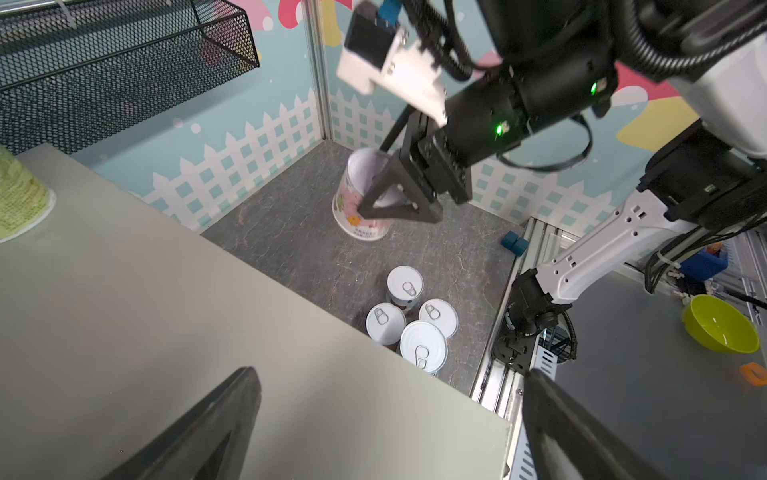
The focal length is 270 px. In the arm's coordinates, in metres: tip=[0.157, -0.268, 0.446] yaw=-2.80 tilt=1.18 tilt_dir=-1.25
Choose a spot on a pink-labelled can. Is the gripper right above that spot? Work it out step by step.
Pink-labelled can: pixel (350, 197)
Spot straight below the gripper: (380, 425)
Gap right in the image ≈ -0.031 m
Gap up in the image ≈ 0.172 m
Image right, in the arm's axes = (cos(yaw), sin(yaw)) = (cos(-2.80), sin(-2.80)) = (-0.942, -0.335)
Image up, in the arm's axes = (-sin(yaw), cos(yaw)) = (0.335, -0.942)
Move = gap right × image right + gap up × image up = -0.031 × (-0.942, -0.335) + 0.172 × (0.335, -0.942) = (0.087, -0.152) m
Goal = tip + move = (0.157, -0.268) + (0.087, -0.152) = (0.244, -0.420) m
Length of the move = √(0.087² + (-0.152)²) = 0.175 m
Lined up (within 0.02 m)? 0.175 ≥ 0.02, so no
